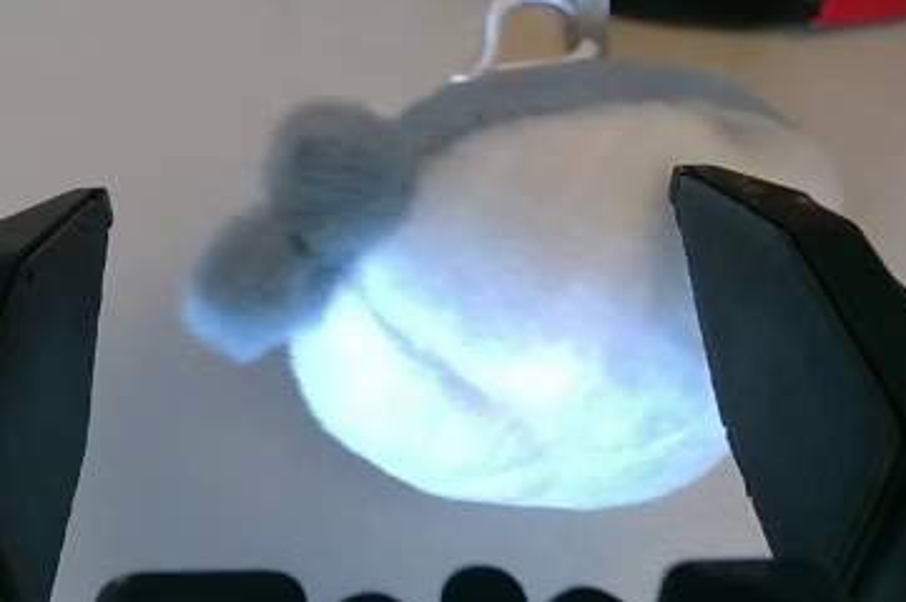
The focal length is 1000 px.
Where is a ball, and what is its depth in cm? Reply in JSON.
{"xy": [548, 329], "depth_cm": 12.3}
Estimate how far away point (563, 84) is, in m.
0.134
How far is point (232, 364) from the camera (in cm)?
19.7
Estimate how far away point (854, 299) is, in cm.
8.7
